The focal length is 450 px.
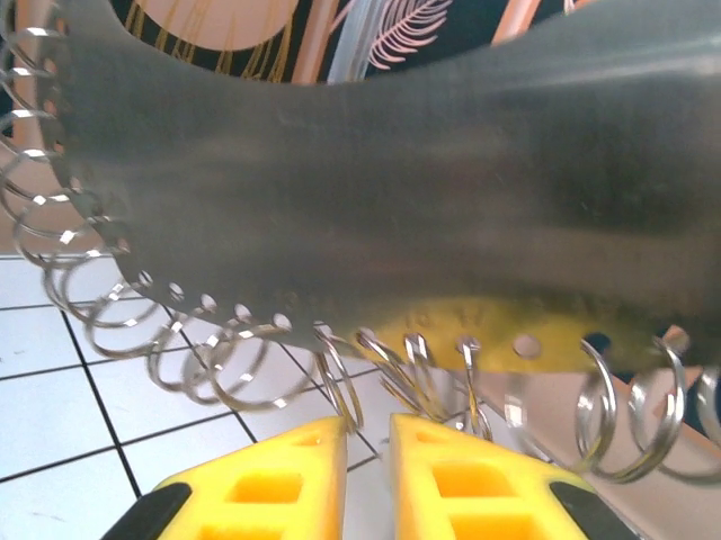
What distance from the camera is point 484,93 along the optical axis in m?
0.06

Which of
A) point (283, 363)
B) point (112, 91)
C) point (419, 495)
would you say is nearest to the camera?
point (419, 495)

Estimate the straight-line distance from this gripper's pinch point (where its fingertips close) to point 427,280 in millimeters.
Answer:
38

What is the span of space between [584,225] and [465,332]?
0.088ft

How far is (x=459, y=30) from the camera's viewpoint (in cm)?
61.5

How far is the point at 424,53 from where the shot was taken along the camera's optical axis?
2.161 feet

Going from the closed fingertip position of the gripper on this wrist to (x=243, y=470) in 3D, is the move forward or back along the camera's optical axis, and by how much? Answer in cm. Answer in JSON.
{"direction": "back", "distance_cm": 2.3}

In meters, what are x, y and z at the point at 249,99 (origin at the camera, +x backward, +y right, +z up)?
(-0.079, -0.020, 0.031)

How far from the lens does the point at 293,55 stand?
68.8 cm

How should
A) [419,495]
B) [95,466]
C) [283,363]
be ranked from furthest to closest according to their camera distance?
[283,363] → [95,466] → [419,495]

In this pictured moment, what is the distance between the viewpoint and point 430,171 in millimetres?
71

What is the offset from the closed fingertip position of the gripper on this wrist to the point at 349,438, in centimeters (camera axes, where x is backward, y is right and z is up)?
(-33.7, -1.2, -12.4)

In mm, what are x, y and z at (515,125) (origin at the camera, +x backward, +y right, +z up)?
(-65, 23, 22)

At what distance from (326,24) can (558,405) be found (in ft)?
2.12

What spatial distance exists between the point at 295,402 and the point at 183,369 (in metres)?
0.11

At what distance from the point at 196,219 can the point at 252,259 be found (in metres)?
0.01

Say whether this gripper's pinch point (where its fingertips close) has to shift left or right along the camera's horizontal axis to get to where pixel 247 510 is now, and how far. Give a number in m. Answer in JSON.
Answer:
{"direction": "left", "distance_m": 0.017}

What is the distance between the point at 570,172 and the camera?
0.06 m

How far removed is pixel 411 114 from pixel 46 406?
1.317ft

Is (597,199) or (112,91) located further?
(112,91)

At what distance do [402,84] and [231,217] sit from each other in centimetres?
4.2

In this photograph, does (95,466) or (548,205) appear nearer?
(548,205)

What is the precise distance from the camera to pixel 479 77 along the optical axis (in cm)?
6.4

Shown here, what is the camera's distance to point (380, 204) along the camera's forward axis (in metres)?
0.08

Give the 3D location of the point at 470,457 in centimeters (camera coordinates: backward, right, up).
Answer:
(-7.1, 1.8, -2.9)

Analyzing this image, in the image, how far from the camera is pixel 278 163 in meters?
0.08

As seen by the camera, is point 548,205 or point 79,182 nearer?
point 548,205
